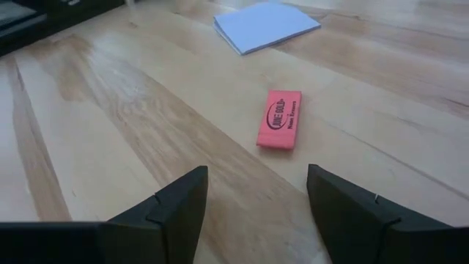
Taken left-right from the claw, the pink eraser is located 0.01 m to the right.
